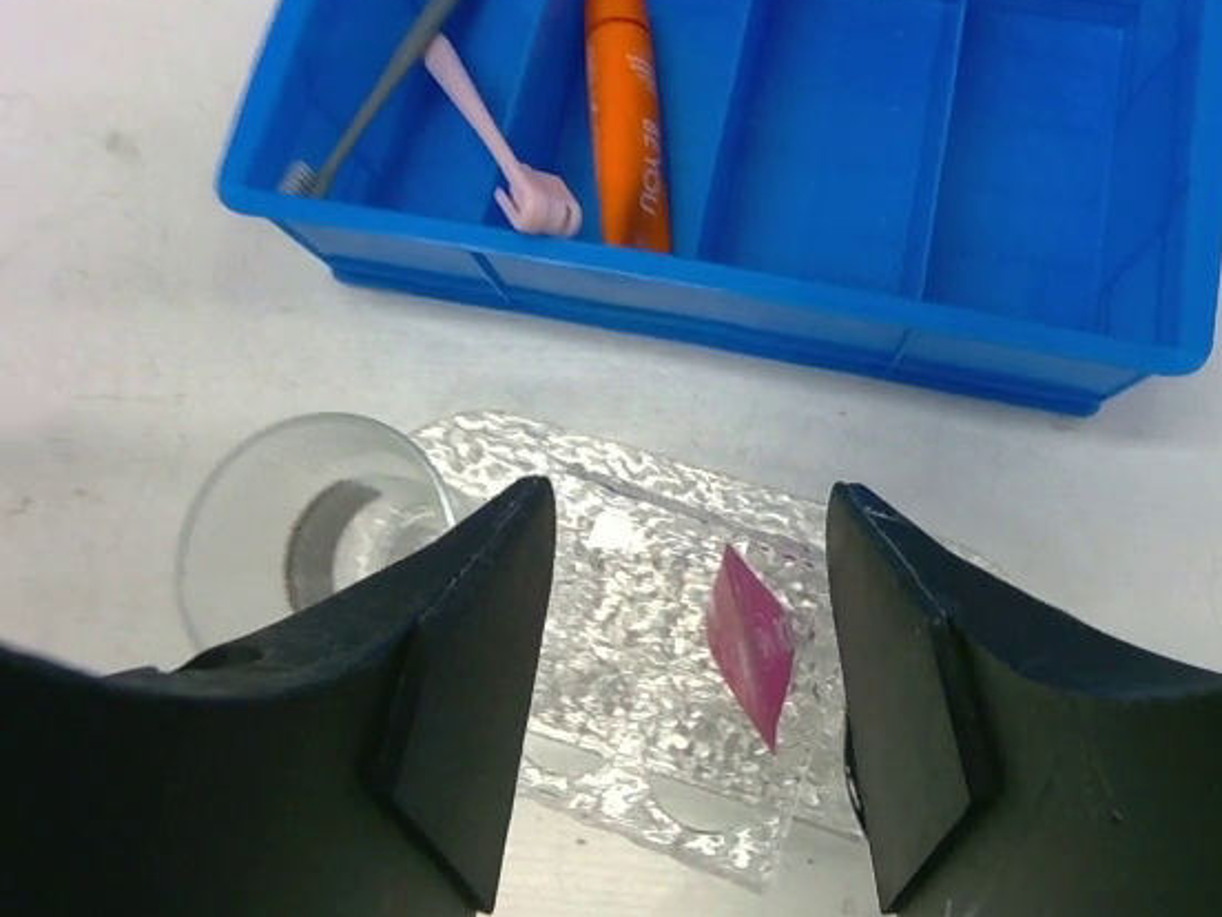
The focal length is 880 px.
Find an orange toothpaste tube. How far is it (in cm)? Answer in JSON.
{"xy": [627, 138], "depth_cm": 36.0}
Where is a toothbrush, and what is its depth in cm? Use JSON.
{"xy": [302, 182], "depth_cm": 33.5}
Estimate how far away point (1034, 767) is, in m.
0.06
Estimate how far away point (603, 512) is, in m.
0.35
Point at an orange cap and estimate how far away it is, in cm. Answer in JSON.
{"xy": [612, 1], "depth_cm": 37.8}
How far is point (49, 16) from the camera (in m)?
0.43
